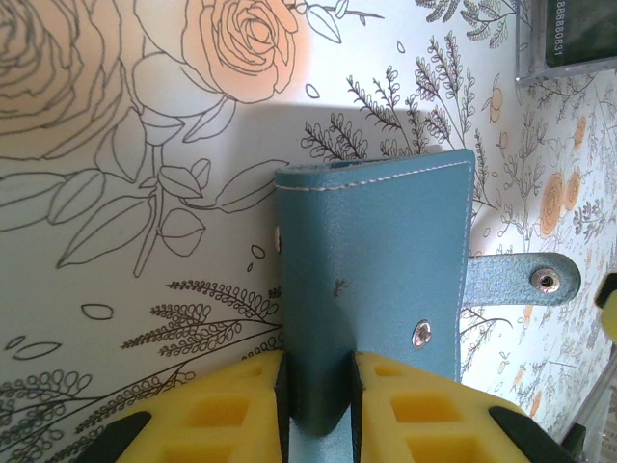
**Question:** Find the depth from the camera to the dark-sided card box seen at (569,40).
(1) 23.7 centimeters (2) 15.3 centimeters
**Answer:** (2)

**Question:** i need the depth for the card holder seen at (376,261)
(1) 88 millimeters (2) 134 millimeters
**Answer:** (1)

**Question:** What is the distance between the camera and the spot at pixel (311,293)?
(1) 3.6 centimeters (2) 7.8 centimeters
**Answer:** (2)

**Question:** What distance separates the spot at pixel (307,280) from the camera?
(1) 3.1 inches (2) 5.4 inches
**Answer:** (1)

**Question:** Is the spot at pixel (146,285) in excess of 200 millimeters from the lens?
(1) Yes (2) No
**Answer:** (2)

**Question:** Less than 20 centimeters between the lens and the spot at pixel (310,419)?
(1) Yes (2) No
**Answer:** (1)

